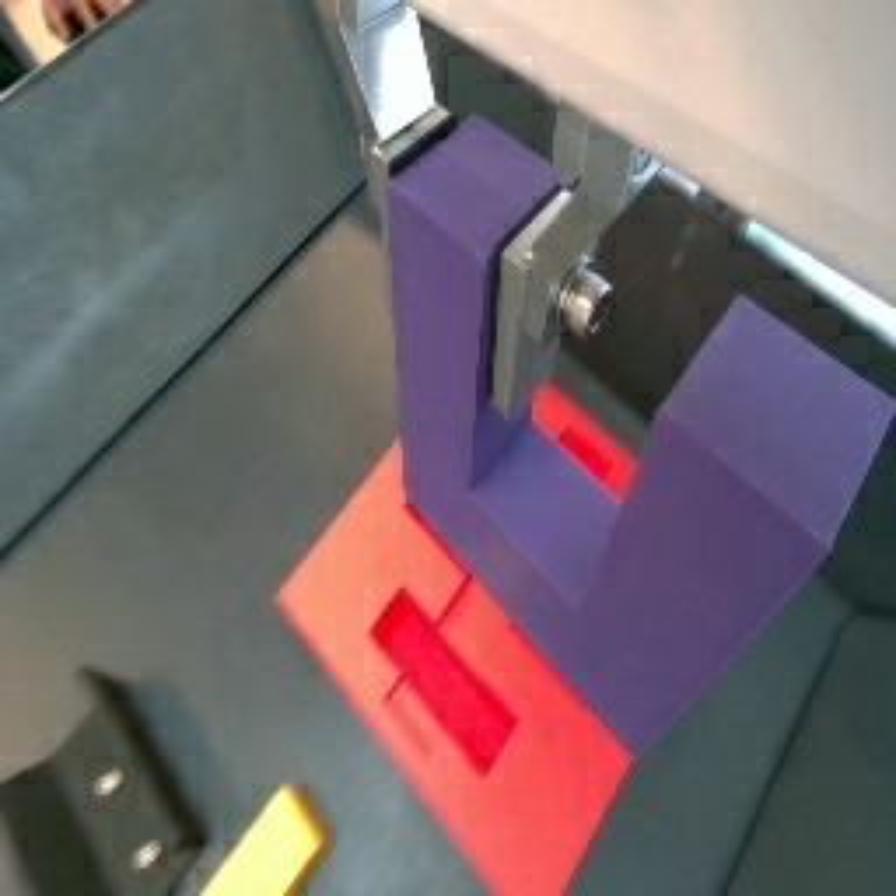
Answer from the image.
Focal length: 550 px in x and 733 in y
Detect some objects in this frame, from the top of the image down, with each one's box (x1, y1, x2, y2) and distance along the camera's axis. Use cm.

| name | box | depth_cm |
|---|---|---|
| red plastic board | [276, 388, 634, 896] | 34.2 |
| black metal bracket | [0, 668, 203, 896] | 38.5 |
| yellow block | [203, 788, 326, 896] | 34.6 |

